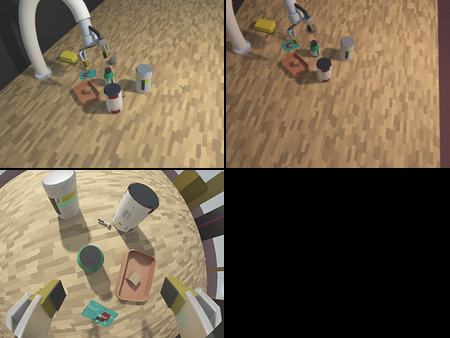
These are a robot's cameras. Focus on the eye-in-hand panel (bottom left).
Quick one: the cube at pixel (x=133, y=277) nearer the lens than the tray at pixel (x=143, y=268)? Yes
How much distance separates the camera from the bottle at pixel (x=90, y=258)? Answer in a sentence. Along the camera's viewing axis, the bottle at pixel (x=90, y=258) is 118mm out.
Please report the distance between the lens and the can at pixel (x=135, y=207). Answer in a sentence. The distance from the camera to the can at pixel (x=135, y=207) comes out to 136mm.
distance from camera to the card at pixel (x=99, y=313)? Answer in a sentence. In camera coordinates, the card at pixel (x=99, y=313) has a depth of 193mm.
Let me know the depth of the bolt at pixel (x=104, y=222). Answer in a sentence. In this image, the depth of the bolt at pixel (x=104, y=222) is roughly 222mm.
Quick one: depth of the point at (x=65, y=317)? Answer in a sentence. From the viewpoint of this photo, the point at (x=65, y=317) is 171mm away.
